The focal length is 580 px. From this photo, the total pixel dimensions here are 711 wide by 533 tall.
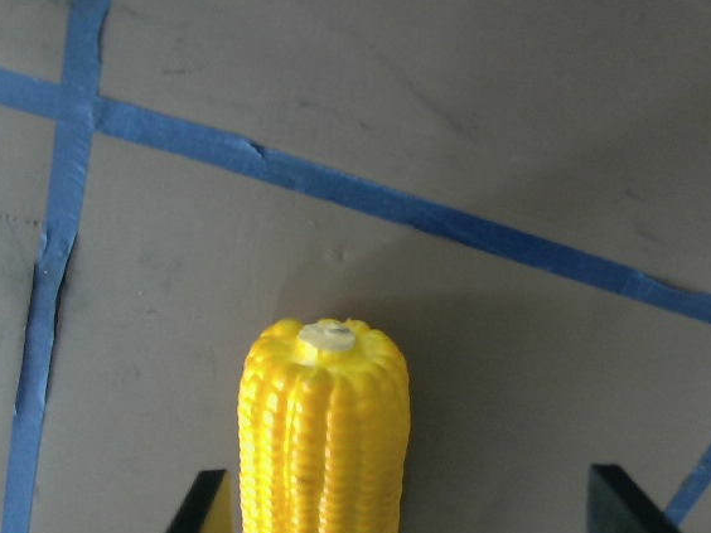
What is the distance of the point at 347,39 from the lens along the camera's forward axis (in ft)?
0.519

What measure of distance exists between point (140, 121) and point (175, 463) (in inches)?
4.83

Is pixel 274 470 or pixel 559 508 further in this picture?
pixel 559 508

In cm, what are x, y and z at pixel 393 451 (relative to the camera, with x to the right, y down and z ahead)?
(1.1, 5.3, 16.5)

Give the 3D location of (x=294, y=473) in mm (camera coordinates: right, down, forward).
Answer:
(-16, 56, 157)

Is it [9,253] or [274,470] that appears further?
[9,253]

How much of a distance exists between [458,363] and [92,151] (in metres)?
0.132

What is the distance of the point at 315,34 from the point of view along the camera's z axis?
0.158 metres

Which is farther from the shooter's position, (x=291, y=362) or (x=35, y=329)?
(x=35, y=329)

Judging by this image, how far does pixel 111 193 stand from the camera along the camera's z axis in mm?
174

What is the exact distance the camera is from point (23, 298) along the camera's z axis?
187 mm

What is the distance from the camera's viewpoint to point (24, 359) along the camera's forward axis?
7.72 inches

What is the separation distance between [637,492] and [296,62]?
0.135 m

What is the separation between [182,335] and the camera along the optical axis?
0.634 ft

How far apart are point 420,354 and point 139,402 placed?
0.099 m

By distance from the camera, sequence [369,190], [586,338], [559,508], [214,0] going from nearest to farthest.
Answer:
[214,0] → [369,190] → [586,338] → [559,508]

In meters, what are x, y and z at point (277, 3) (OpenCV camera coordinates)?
(-0.021, -0.070, 0.155)

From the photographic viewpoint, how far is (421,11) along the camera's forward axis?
0.511ft

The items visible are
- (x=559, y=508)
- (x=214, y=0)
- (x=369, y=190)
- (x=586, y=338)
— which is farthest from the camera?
(x=559, y=508)

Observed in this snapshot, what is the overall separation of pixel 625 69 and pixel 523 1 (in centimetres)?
3.5

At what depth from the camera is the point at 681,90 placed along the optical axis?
0.537 feet

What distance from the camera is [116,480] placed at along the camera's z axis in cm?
21.7
